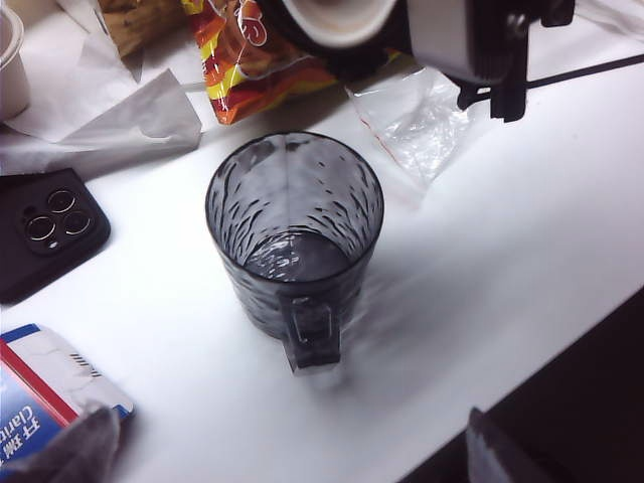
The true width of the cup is seven centimetres.
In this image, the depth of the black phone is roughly twenty-eight centimetres.
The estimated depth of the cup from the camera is twenty-eight centimetres.
